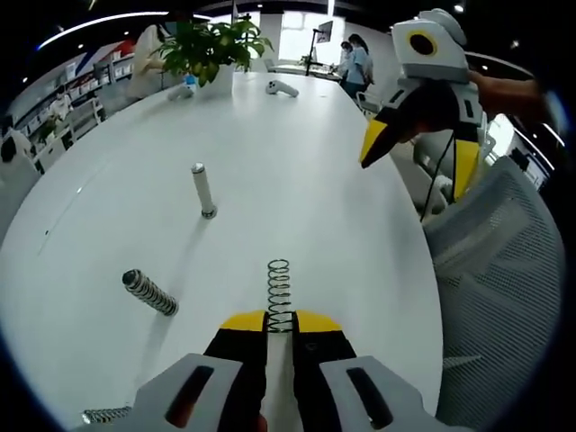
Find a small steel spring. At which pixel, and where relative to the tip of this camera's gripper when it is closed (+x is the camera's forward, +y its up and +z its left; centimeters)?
[280,290], offset (2.9, 0.7, 0.6)

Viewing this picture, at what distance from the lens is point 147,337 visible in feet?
0.334

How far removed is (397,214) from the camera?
0.214m

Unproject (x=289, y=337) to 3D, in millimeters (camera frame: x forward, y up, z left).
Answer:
(120, -81, -5)

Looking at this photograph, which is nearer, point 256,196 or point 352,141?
point 256,196

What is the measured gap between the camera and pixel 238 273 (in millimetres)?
150

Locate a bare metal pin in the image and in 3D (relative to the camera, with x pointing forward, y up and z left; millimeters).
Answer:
(204, 190), at (161, 31, 71)

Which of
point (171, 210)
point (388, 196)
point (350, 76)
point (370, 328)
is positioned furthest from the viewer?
point (350, 76)

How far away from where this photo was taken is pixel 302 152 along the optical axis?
0.286 meters

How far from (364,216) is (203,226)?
0.175m

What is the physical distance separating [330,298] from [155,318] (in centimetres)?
14.5

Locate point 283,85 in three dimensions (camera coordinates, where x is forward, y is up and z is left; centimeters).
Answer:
(54.6, 49.7, -0.1)

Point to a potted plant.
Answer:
[211, 45]

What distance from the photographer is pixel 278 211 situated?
0.198 m

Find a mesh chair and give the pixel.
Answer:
[504, 297]

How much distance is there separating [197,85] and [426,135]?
46.16 inches

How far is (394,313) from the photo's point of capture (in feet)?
0.436

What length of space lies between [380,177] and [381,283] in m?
0.182

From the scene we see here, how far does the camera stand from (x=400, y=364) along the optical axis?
4.02 inches

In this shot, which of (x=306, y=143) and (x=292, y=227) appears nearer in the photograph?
(x=292, y=227)

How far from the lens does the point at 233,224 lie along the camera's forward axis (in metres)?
0.182
